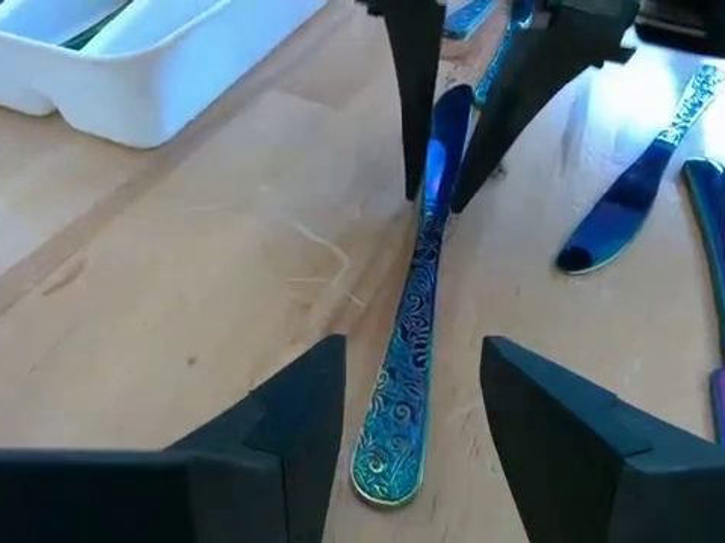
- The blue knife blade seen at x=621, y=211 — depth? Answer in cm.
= 21.1
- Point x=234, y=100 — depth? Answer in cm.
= 24.9
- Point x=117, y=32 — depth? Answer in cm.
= 22.4
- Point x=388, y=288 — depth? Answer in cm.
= 17.7
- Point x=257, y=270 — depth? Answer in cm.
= 17.8
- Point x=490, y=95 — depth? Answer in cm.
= 17.1
